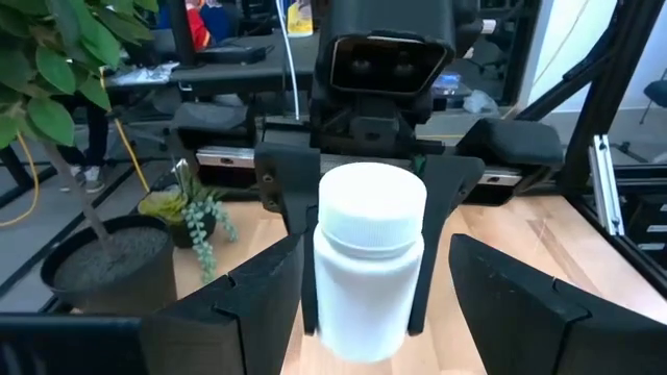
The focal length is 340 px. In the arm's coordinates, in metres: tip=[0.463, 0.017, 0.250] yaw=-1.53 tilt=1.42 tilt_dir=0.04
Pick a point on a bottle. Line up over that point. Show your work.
Bottle: pixel (367, 238)
Going straight down, the gripper lands at: (367, 250)
Gap right in the picture ≈ -0.001 m
Gap up in the picture ≈ -0.003 m
Picture right, in the arm's axes = (cos(yaw), sin(yaw)) = (cos(-1.53), sin(-1.53)) = (0.041, -0.999)
Picture up, in the arm's axes = (-sin(yaw), cos(yaw)) = (0.999, 0.041)
Move = gap right * picture right + gap up * picture up = -0.001 * (0.041, -0.999) + (-0.003) * (0.999, 0.041) = (-0.003, 0.001) m
New position = tip + move = (0.463, 0.017) + (-0.003, 0.001) = (0.460, 0.018) m
Distance to move = sqrt((-0.003)^2 + 0.001^2) = 0.003 m
Already lined up (within 0.02 m)? 0.003 < 0.02, so yes
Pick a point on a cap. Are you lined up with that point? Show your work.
Cap: pixel (371, 193)
Going straight down, the gripper lands at: (367, 250)
Gap right in the picture ≈ 0.001 m
Gap up in the picture ≈ 0.008 m
Picture right, in the arm's axes = (cos(yaw), sin(yaw)) = (cos(-1.53), sin(-1.53)) = (0.041, -0.999)
Picture up, in the arm's axes = (-sin(yaw), cos(yaw)) = (0.999, 0.041)
Move = gap right * picture right + gap up * picture up = 0.001 * (0.041, -0.999) + 0.008 * (0.999, 0.041) = (0.008, -0.001) m
New position = tip + move = (0.463, 0.017) + (0.008, -0.001) = (0.471, 0.016) m
Distance to move = sqrt(0.008^2 + (-0.001)^2) = 0.008 m
Lined up (within 0.02 m)? 0.008 < 0.02, so yes
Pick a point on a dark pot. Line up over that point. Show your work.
Dark pot: pixel (140, 292)
Going straight down, the gripper lands at: (367, 250)
Gap right in the picture ≈ -0.212 m
Gap up in the picture ≈ 0.159 m (measured parallel to the ground, though from here the point appears below the landing spot)
Picture right, in the arm's axes = (cos(yaw), sin(yaw)) = (cos(-1.53), sin(-1.53)) = (0.041, -0.999)
Picture up, in the arm's axes = (-sin(yaw), cos(yaw)) = (0.999, 0.041)
Move = gap right * picture right + gap up * picture up = -0.212 * (0.041, -0.999) + 0.159 * (0.999, 0.041) = (0.150, 0.218) m
New position = tip + move = (0.463, 0.017) + (0.150, 0.218) = (0.613, 0.235) m
Distance to move = sqrt(0.150^2 + 0.218^2) = 0.265 m
Already lined up (within 0.02 m)? 0.265 >= 0.02, so no
